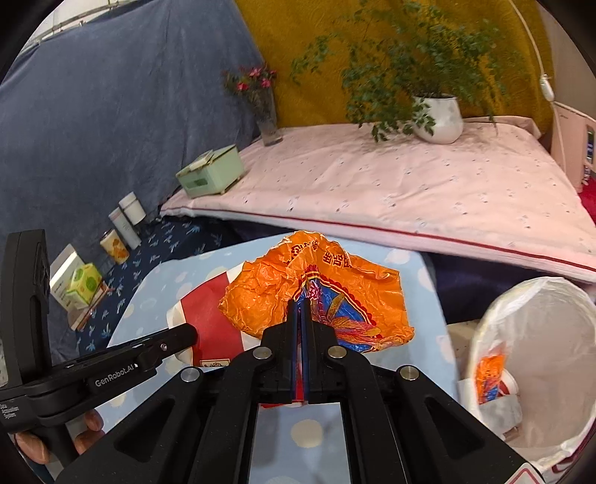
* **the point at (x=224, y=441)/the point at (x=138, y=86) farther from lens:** the point at (x=138, y=86)
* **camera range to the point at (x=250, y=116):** 1.053 metres
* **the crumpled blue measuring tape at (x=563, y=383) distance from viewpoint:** not in view
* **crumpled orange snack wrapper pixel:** (x=328, y=283)
